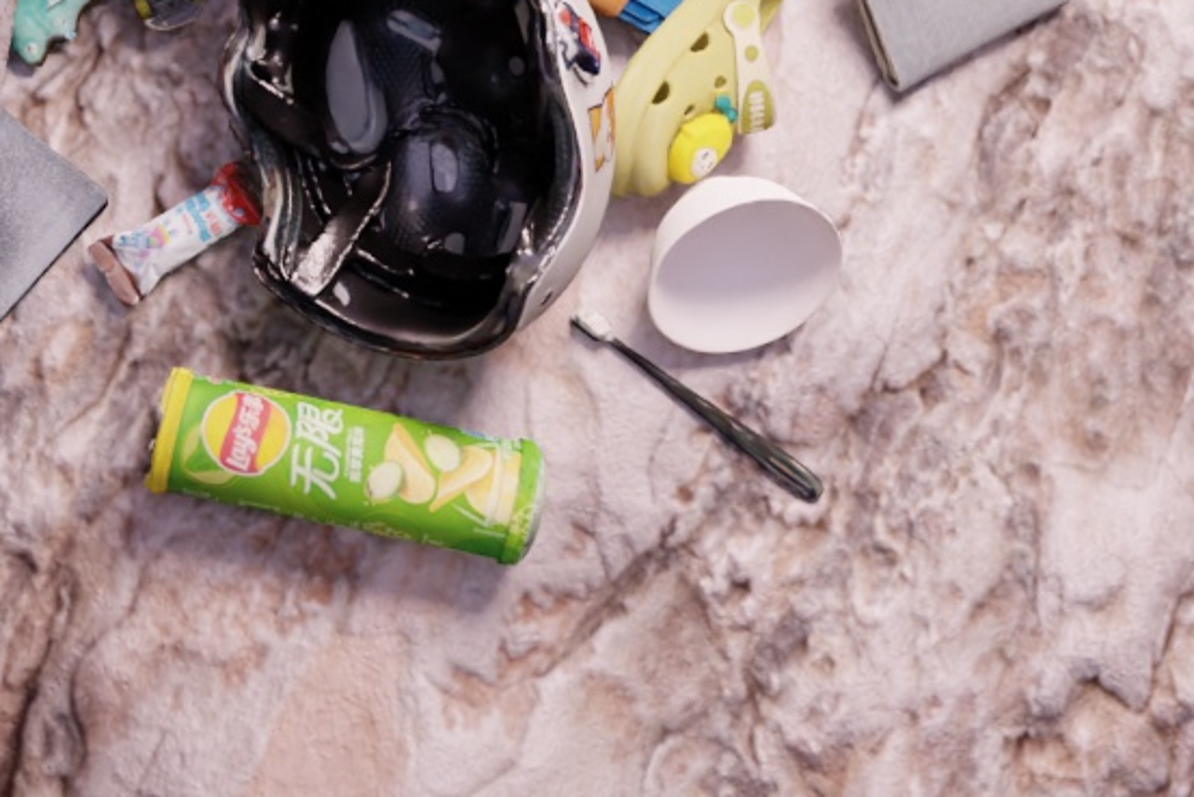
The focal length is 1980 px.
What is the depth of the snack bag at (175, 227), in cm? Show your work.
Edge pixels: (104, 280), (253, 191)
Actual size across the line of sight ≈ 10.2 cm
Size in pixels = sqrt((253 - 104)^2 + (280 - 191)^2) = 174 px
Depth = focal length * actual size / size in pixels = 1980 * 10.2 / 174 = 116.1 cm
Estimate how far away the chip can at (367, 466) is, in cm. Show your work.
Edge pixels: (157, 428), (540, 506)
Actual size across the line of sight ≈ 22.0 cm
Size in pixels = sqrt((540 - 157)^2 + (506 - 428)^2) = 391 px
Depth = focal length * actual size / size in pixels = 1980 * 22.0 / 391 = 111.4 cm
